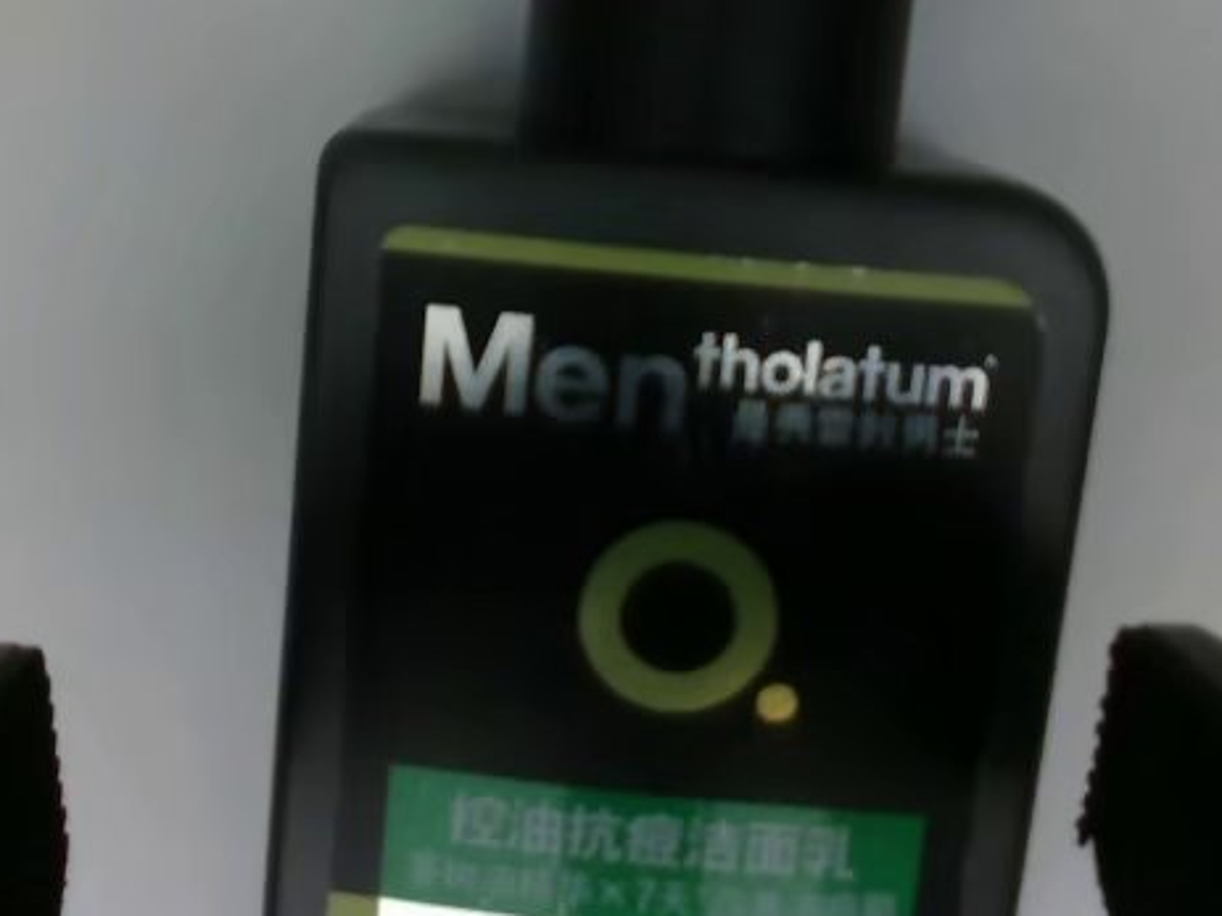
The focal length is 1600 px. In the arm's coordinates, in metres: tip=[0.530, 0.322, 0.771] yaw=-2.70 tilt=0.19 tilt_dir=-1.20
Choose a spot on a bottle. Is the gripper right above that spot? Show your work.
Bottle: pixel (687, 529)
Spot straight below the gripper: (569, 666)
Error right in the picture ≈ 0.010 m
Error up in the picture ≈ 0.011 m
Picture right, in the arm's axes = (cos(yaw), sin(yaw)) = (cos(-2.70), sin(-2.70)) = (-0.904, -0.427)
Picture up, in the arm's axes = (-sin(yaw), cos(yaw)) = (0.427, -0.904)
Move = error right * picture right + error up * picture up = 0.010 * (-0.904, -0.427) + 0.011 * (0.427, -0.904) = (-0.004, -0.014) m
Goal = tip + move = (0.530, 0.322) + (-0.004, -0.014) = (0.526, 0.308) m
Length of the move = sqrt((-0.004)^2 + (-0.014)^2) = 0.015 m
Lined up (within 0.02 m)? 0.015 < 0.02, so yes
